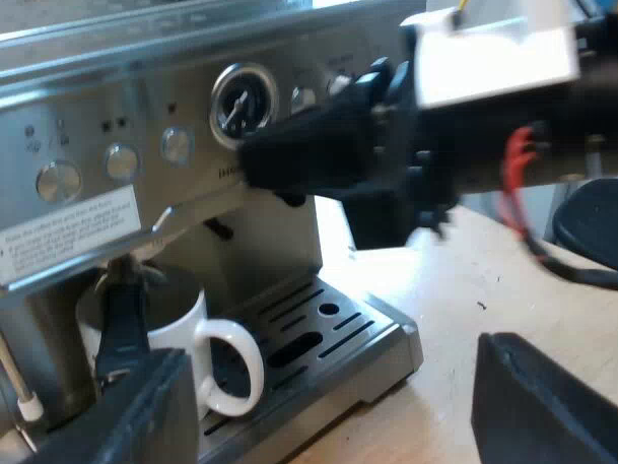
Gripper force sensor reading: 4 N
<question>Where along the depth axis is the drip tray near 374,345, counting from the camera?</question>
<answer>It's roughly 501 mm from the lens.</answer>
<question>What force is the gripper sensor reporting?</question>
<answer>4 N</answer>
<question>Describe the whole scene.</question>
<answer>A silver espresso machine with buttons and a round gauge stands on a light-coloured surface, with a white mug on its drip tray. A black robotic arm with a red cable reaches in from the right. Dark gripper fingers show at the bottom of the view.</answer>
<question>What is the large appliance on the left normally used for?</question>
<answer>Making espresso coffee</answer>
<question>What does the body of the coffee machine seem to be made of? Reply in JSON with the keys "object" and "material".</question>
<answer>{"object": "coffee machine body", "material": "metal"}</answer>
